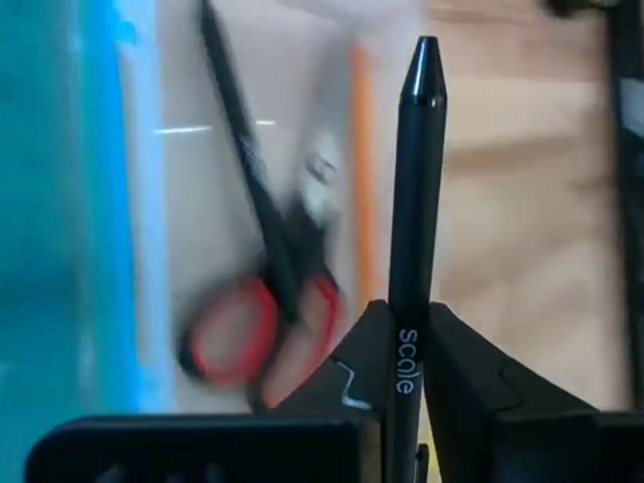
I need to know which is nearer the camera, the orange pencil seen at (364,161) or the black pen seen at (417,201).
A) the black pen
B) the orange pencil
A
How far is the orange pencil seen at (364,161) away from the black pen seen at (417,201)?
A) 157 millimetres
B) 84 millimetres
A
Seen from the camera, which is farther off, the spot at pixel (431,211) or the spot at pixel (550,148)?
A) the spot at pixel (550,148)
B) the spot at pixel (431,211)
A
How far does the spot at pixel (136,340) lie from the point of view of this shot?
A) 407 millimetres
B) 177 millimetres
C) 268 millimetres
B
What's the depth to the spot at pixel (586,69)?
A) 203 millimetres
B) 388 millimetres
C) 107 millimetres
B
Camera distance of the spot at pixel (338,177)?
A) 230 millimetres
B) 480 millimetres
A
